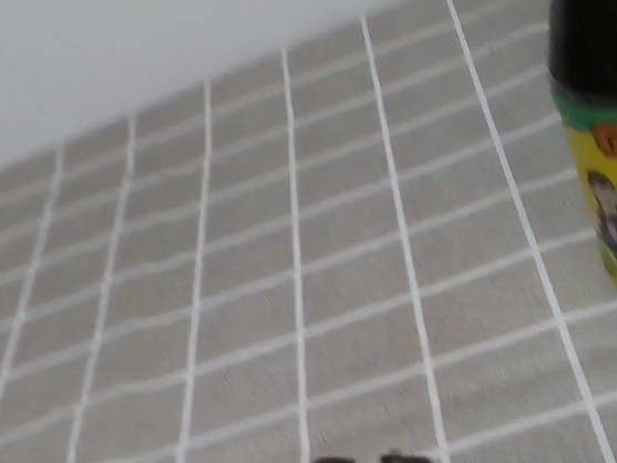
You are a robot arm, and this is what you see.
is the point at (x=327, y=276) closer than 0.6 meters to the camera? yes
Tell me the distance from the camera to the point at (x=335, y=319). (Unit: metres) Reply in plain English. Looks like 0.388 meters.
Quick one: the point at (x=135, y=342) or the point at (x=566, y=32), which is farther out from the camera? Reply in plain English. The point at (x=135, y=342) is further away.
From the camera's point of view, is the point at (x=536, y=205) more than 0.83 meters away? no
